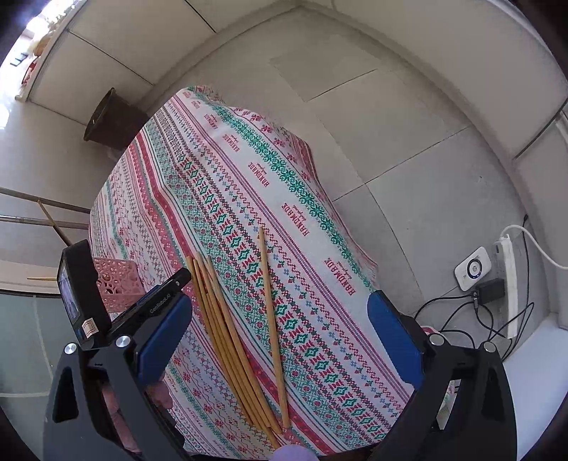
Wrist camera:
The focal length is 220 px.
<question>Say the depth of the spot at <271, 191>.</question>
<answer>229 millimeters.</answer>
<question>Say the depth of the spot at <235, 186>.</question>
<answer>249 millimeters.</answer>
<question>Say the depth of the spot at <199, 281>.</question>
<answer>246 millimeters.</answer>
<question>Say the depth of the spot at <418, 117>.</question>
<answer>401 millimeters.</answer>
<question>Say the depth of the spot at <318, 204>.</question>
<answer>221 millimeters.</answer>
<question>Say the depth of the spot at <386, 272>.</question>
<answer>399 millimeters.</answer>
